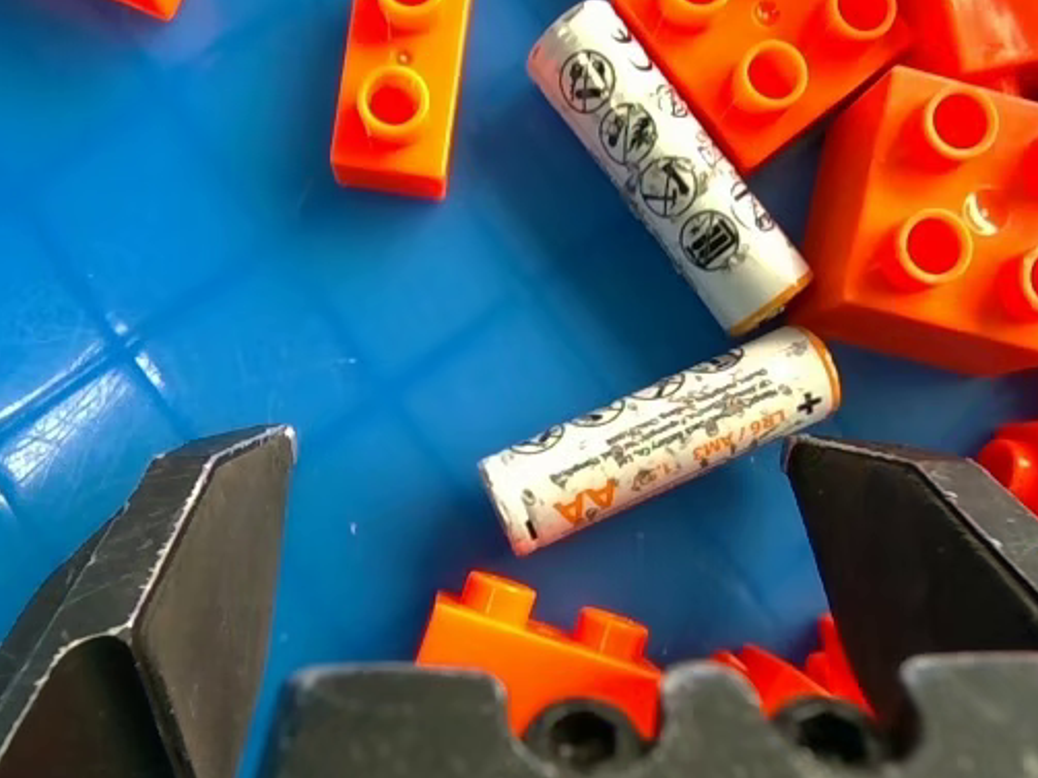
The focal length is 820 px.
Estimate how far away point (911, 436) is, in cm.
12.1
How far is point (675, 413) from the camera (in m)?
0.108
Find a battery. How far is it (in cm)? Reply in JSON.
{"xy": [593, 465], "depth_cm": 10.7}
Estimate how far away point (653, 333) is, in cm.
12.4
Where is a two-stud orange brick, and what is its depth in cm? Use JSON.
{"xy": [397, 108], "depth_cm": 11.5}
